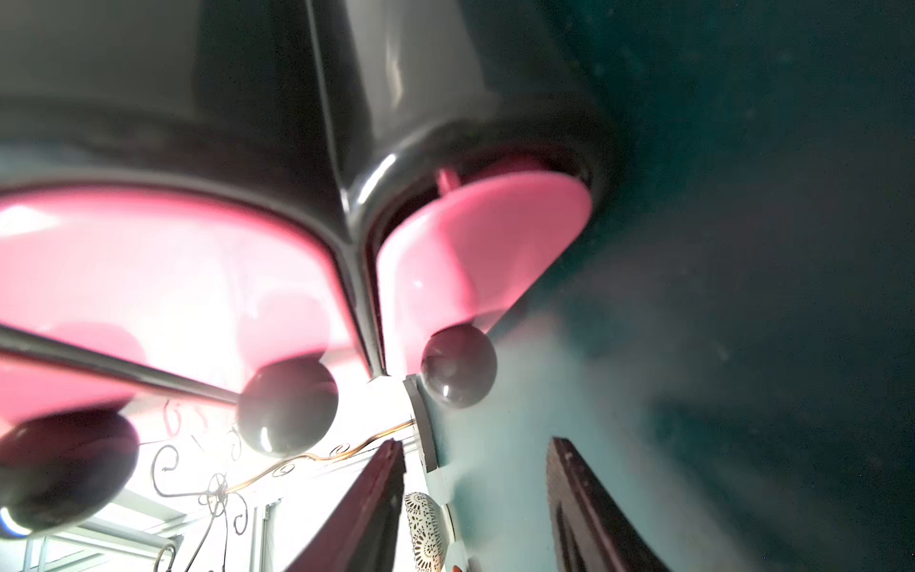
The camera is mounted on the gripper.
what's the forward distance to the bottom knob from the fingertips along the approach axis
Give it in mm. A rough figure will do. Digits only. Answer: 27
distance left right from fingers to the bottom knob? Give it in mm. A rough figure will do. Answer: 3 to the left
